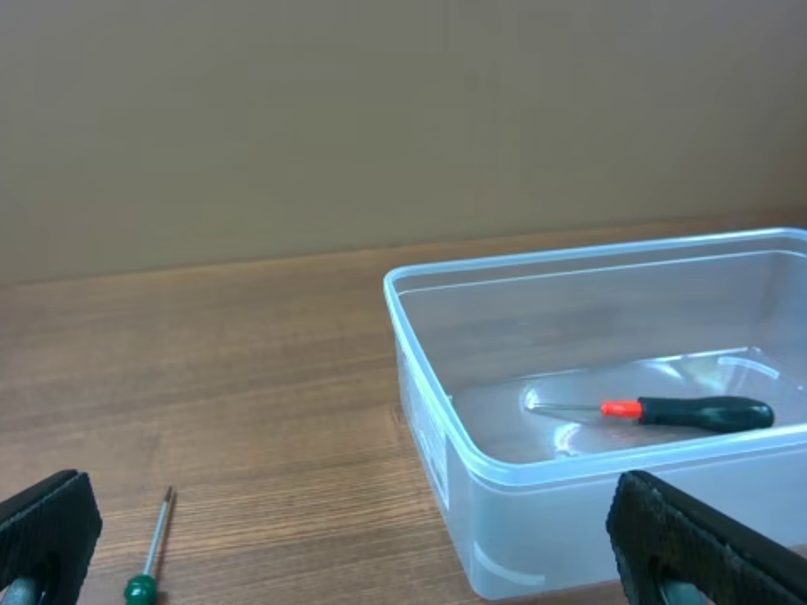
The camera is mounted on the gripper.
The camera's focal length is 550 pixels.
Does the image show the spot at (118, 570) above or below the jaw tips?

The spot at (118, 570) appears below the jaw tips in the image.

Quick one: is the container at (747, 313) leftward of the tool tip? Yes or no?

No.

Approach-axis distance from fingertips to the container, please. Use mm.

Still 281 millimeters.

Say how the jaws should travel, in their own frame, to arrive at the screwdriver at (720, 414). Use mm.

It's 227 millimeters right, 139 millimeters down and 204 millimeters forward in the gripper's frame.

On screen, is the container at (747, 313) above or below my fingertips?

The container at (747, 313) appears above the fingertips in the picture.

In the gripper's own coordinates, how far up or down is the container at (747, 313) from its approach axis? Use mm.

For the arm to point straight at the container at (747, 313), its up/down shift in gripper coordinates is 107 millimeters down.

